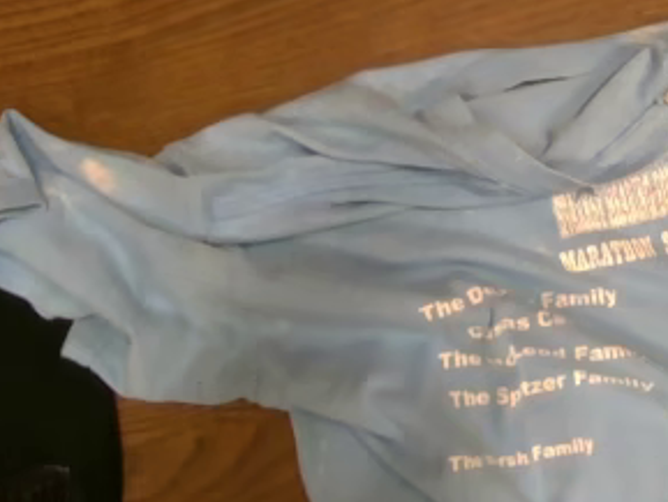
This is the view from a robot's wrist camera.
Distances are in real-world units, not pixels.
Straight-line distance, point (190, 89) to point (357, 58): 3 inches.
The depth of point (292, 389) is 15 inches.
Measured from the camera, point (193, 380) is 15 inches away.
